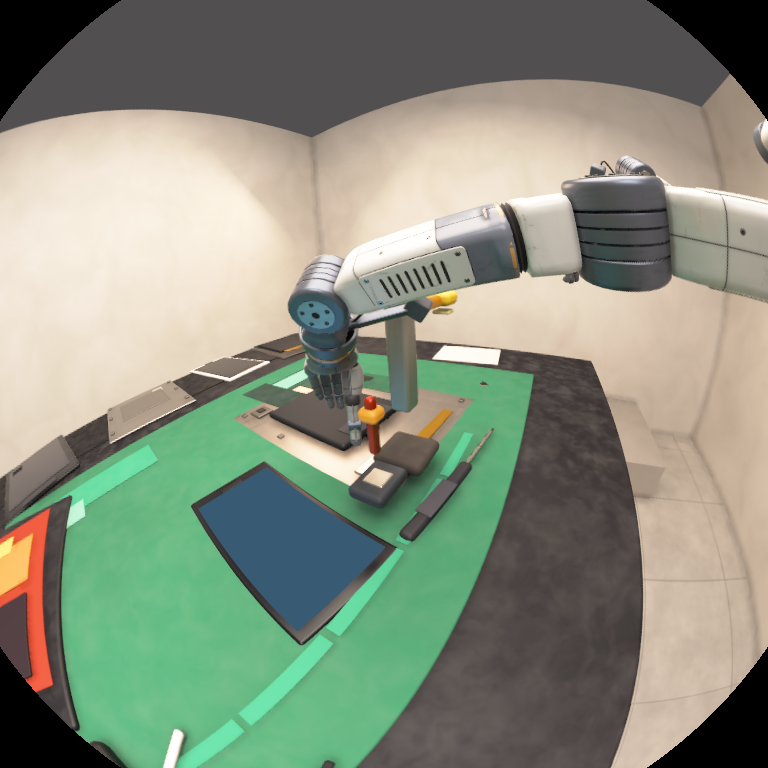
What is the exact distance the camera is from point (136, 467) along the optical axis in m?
0.469

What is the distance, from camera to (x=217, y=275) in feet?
5.310

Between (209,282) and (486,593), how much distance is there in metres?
2.094

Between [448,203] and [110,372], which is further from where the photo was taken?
[448,203]

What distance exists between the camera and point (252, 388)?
879 mm

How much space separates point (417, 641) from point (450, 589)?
2.97 inches

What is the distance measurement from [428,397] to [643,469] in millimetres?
1272

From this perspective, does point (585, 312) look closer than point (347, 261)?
No

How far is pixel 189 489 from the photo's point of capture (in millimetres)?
425

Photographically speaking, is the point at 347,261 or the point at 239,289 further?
the point at 239,289

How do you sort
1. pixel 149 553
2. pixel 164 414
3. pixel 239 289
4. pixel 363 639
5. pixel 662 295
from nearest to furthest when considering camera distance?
pixel 363 639 < pixel 149 553 < pixel 164 414 < pixel 662 295 < pixel 239 289

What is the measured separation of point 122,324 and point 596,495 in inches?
82.81

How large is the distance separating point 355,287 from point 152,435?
794mm

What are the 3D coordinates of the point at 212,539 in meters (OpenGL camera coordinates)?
(-0.259, -0.235, -0.323)

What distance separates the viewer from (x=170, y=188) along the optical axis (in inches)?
43.92

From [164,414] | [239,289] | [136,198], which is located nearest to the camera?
[164,414]

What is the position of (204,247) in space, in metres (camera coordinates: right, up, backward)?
(-1.218, 0.926, -1.475)

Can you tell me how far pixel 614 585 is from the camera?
19.9cm

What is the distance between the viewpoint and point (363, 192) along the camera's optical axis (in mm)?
1954

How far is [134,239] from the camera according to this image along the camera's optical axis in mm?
1039

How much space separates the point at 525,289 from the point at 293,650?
6.639ft

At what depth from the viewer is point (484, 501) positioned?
38.0 cm

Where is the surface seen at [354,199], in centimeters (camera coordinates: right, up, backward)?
(-25.1, 156.8, -202.0)
